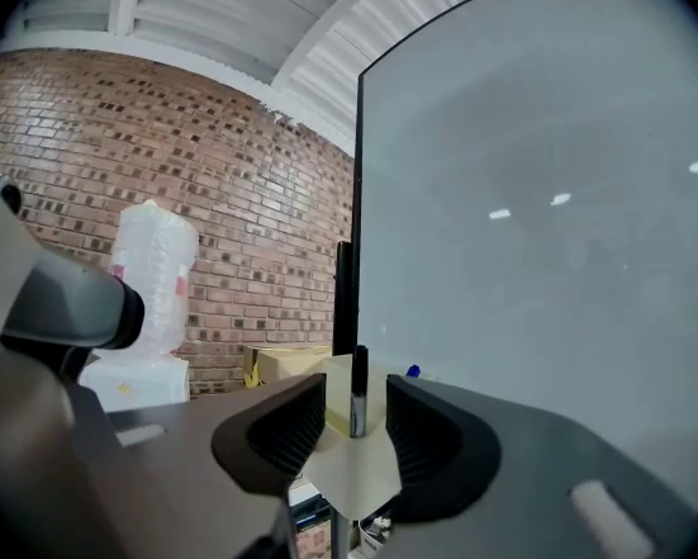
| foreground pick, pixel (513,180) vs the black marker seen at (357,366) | black marker seen at (357,366) |
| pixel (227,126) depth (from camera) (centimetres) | 84.0 |
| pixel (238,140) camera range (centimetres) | 88.7 |
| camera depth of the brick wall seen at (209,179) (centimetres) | 78.3 |
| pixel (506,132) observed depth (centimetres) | 13.6 |
